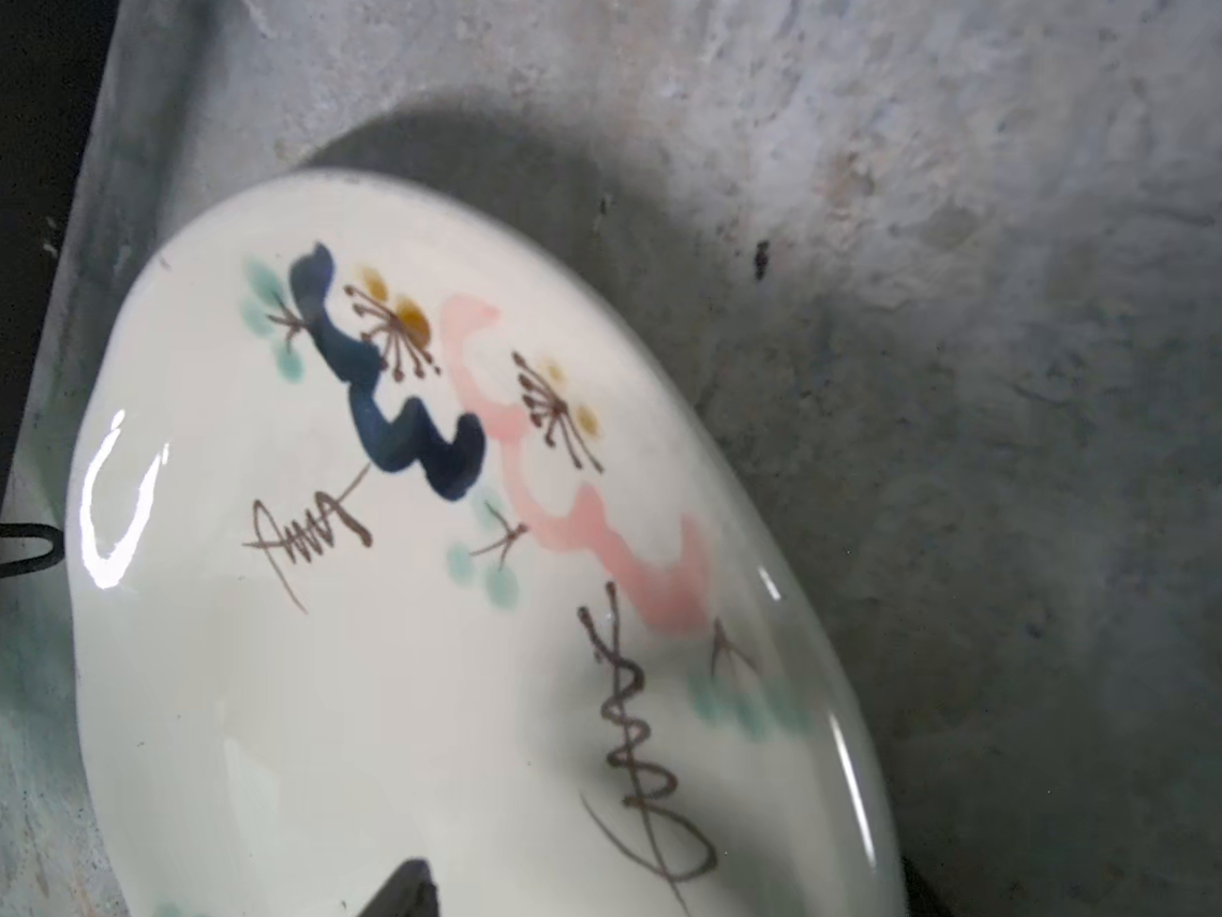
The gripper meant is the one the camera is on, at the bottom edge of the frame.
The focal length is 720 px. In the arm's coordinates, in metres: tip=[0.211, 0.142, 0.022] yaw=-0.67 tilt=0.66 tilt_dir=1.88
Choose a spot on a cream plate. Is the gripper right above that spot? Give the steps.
Cream plate: at (450, 632)
Going straight down, the gripper lands at: (674, 862)
Offset right in the image ~ -0.043 m
Offset up in the image ~ 0.025 m
Image right, in the arm's axes = (cos(yaw), sin(yaw)) = (cos(-0.67), sin(-0.67)) = (0.784, -0.621)
Image up, in the arm's axes = (-sin(yaw), cos(yaw)) = (0.621, 0.784)
Move = offset right * image right + offset up * image up = -0.043 * (0.784, -0.621) + 0.025 * (0.621, 0.784) = (-0.018, 0.046) m
Target = tip + move = (0.211, 0.142) + (-0.018, 0.046) = (0.193, 0.188) m
Distance to move = sqrt((-0.018)**2 + 0.046**2) = 0.049 m
Lined up (within 0.02 m)? 0.049 >= 0.02, so no
